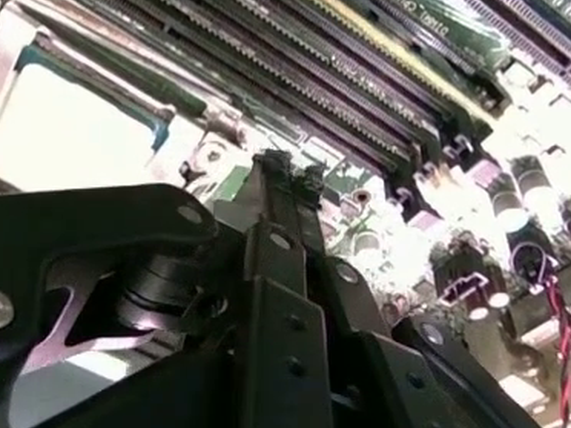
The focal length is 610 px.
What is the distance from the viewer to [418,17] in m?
0.147

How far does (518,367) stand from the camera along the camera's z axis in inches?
7.54

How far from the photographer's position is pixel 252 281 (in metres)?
0.097

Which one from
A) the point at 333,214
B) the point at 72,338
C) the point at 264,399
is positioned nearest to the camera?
the point at 264,399

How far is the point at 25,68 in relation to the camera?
150 millimetres

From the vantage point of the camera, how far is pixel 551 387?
195mm

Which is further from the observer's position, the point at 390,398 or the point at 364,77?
the point at 364,77

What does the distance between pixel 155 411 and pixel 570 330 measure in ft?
0.455

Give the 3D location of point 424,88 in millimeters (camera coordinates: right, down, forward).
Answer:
(34, -31, 155)

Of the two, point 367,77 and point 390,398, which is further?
point 367,77

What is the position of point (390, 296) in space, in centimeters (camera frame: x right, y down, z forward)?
(3.5, 2.8, 20.8)

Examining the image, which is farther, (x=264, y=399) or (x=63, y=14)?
(x=63, y=14)

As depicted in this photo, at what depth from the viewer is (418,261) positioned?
0.197 metres

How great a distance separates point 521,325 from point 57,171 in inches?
5.90

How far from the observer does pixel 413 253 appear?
19.5 cm

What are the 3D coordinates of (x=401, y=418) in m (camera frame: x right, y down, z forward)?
(0.015, 0.027, 0.083)

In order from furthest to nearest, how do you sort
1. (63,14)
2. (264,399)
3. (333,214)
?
(333,214) → (63,14) → (264,399)

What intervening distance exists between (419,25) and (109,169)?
3.52 inches

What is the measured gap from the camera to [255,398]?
0.072 metres

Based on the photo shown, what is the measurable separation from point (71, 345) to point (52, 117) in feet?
0.269

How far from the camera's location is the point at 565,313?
0.173 metres

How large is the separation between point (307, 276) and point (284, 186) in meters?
0.033
